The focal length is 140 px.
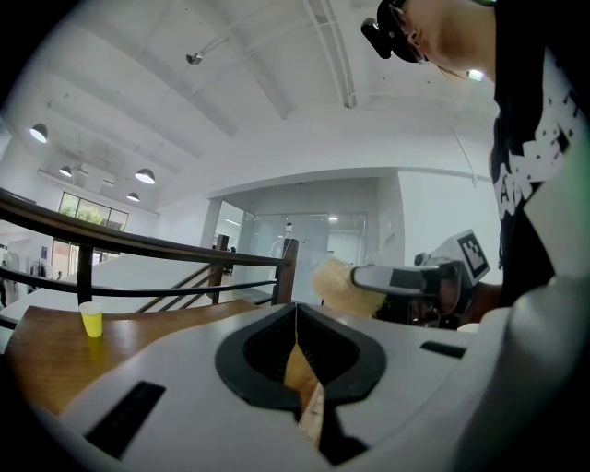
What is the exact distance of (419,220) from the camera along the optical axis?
1.139 m

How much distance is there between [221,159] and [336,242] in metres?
3.543

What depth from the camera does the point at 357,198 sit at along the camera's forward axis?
3.208 m

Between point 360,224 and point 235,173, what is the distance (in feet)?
10.327

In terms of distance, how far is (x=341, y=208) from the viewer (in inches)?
130.82

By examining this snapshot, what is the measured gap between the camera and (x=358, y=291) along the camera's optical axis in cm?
15.8

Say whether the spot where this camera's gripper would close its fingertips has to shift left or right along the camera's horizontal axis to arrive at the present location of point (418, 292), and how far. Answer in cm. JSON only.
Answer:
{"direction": "right", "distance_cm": 11.8}

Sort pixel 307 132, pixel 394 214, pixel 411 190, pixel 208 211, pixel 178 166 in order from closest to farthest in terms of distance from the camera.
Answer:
pixel 411 190 < pixel 394 214 < pixel 307 132 < pixel 208 211 < pixel 178 166

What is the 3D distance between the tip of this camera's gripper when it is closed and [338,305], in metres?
0.091

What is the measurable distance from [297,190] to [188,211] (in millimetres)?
3065

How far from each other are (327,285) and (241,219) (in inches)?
173.38

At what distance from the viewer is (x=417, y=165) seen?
1180 millimetres

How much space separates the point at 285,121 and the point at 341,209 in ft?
7.626

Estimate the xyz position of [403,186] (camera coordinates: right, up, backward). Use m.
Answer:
(1.211, 0.540, -1.268)

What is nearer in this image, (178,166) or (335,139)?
(335,139)

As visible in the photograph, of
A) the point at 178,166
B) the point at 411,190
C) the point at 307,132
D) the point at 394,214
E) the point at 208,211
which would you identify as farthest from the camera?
the point at 178,166

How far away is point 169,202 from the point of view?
12.299ft

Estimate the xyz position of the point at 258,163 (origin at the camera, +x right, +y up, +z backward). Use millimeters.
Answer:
(-613, 1233, -2201)

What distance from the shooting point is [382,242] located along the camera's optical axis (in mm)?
2403

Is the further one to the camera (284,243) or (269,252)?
(269,252)

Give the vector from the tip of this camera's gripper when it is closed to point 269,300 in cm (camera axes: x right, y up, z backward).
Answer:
(-25.5, -60.1, -120.2)

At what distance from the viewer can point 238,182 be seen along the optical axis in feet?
7.604

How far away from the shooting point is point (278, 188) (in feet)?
12.277

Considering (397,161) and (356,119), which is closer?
(397,161)

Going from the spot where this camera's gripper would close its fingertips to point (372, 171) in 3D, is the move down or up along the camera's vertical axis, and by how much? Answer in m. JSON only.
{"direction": "up", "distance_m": 0.824}

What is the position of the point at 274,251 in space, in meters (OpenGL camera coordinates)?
(-0.583, -0.470, -4.007)

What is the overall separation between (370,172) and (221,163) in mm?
2983
